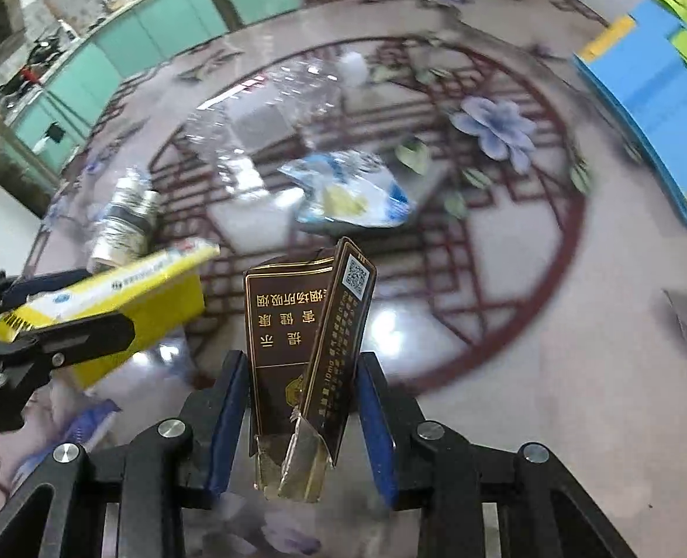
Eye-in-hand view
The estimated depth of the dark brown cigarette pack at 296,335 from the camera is 5 in.
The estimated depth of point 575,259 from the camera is 8 in.
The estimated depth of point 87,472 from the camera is 2 in.
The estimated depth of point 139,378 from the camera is 9 in.
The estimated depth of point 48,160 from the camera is 58 in.
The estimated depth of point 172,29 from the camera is 75 in.
